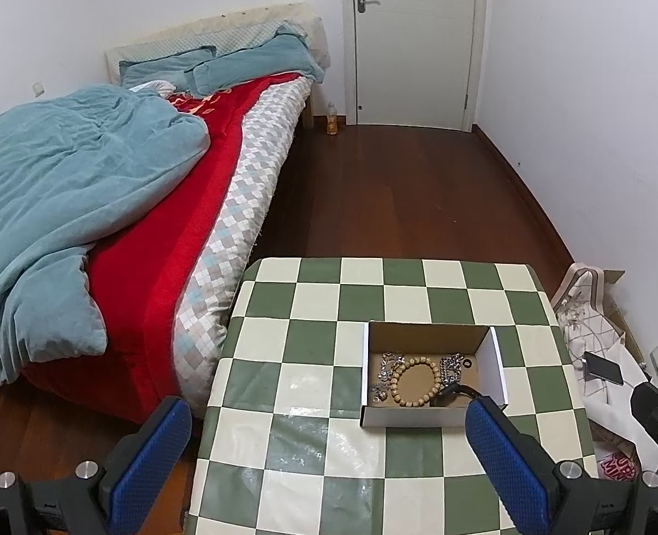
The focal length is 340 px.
The surface at 213,168 vs the surface at 398,410: is the first one farther from the camera? Return JSON.
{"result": true}
the depth at the surface at 491,382 (centimetres)? Return JSON.
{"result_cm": 36.8}
Which is nearest the camera out of the surface at 372,248 and the surface at 226,186? Return JSON.
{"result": "surface at 226,186"}
the depth at the surface at 294,115 (centimetres)? Return JSON.
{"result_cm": 126.0}
